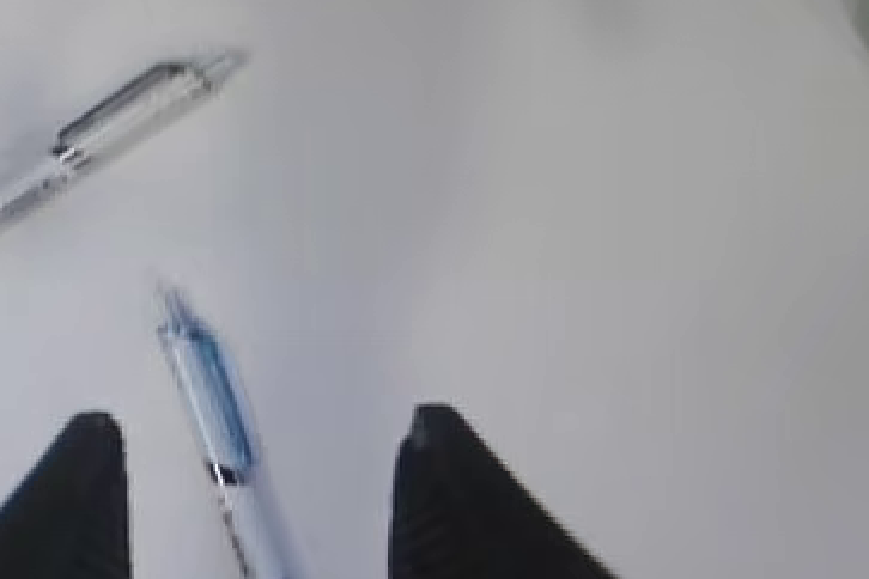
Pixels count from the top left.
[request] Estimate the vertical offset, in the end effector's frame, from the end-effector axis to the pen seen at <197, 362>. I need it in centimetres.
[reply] It's 11.7cm down in the gripper's frame.
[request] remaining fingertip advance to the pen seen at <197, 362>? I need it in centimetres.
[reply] Something like 20.0cm.
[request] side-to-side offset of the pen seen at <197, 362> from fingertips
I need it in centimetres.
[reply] 1.3cm to the left.
